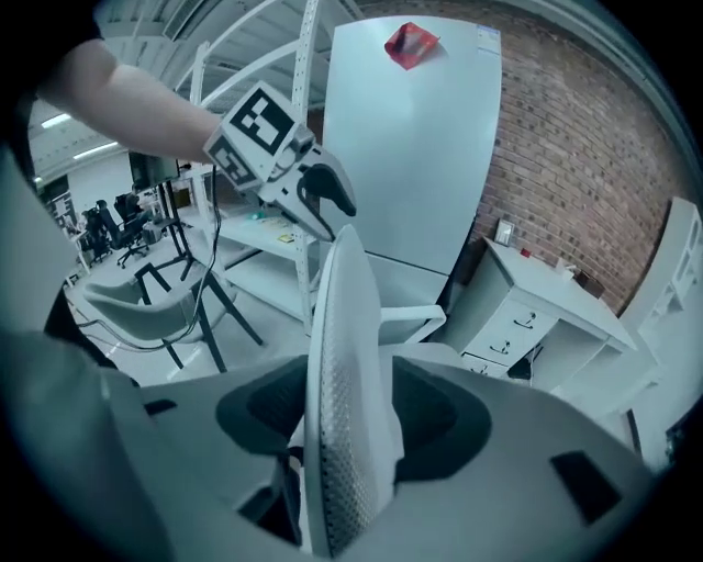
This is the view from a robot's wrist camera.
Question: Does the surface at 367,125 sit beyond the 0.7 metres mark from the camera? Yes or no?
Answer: no

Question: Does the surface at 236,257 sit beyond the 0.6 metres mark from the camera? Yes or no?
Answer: yes

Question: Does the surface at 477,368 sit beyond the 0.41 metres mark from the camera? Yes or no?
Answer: yes

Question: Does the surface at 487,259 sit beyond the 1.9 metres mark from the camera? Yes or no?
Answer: no

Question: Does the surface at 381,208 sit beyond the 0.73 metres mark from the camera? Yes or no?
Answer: no

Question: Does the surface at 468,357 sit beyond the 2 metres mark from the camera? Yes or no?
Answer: no

